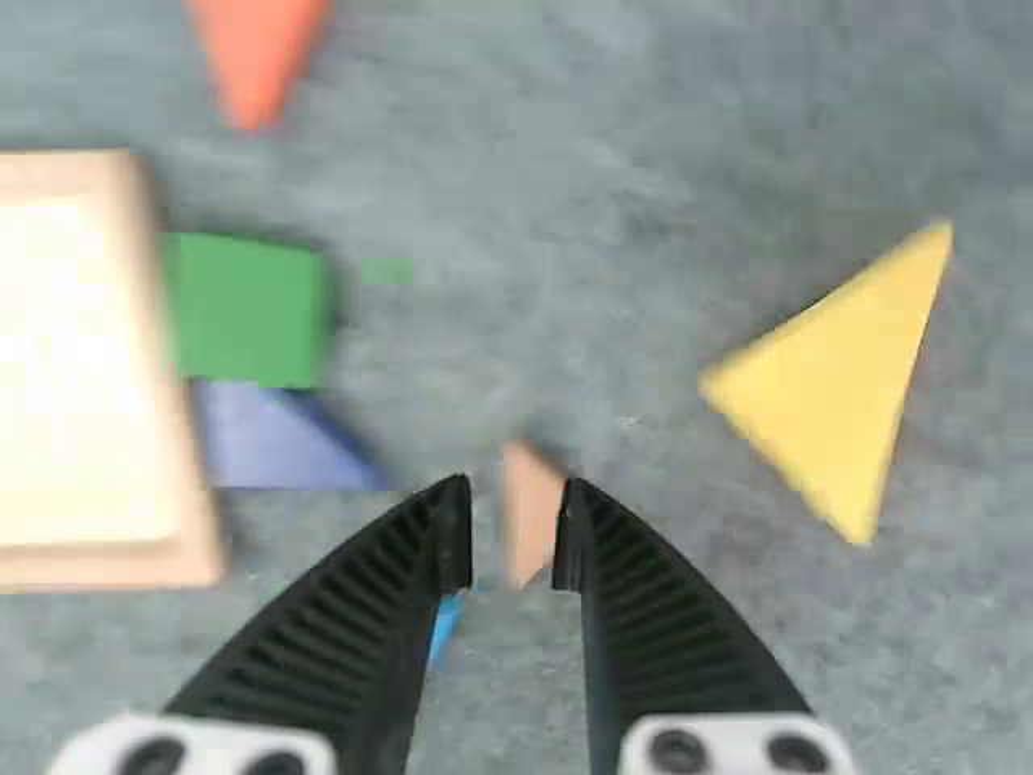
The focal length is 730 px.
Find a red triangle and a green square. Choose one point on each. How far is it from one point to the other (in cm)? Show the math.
Red triangle: at (255, 41), depth ≈ 17.2 cm
Green square: at (252, 307), depth ≈ 18.5 cm
Difference across the image ≈ 6.1 cm
Depth difference = 18.5 - 17.2 = 1.3 cm
Distance = sqrt(difference across the image^2 + depth difference^2) = sqrt(6.1^2 + 1.3^2) = 6.2 cm
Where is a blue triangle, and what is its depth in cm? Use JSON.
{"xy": [267, 436], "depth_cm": 20.6}
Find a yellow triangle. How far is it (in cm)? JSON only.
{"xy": [815, 391], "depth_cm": 20.4}
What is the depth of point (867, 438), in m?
0.21
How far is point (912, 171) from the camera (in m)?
0.18
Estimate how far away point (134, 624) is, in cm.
23.3
